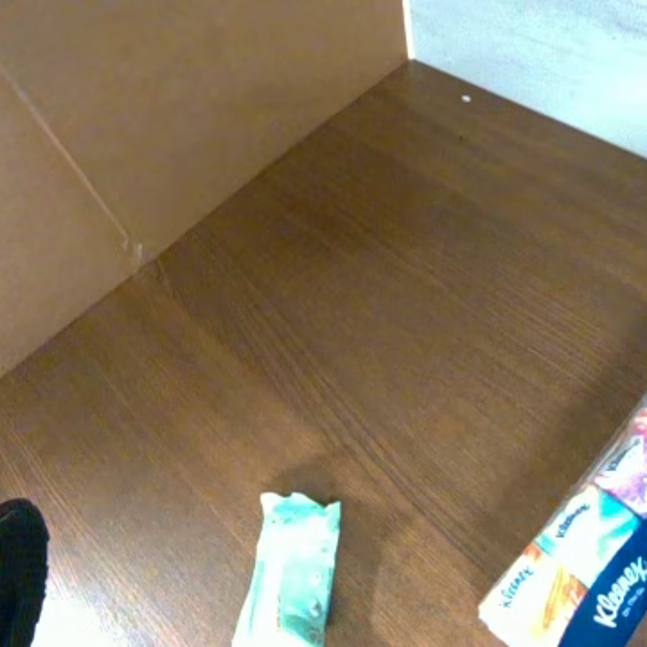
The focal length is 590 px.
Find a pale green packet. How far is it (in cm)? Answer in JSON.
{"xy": [290, 592], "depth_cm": 38.1}
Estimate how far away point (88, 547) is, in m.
0.460
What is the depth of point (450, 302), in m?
0.531
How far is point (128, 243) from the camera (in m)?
0.588
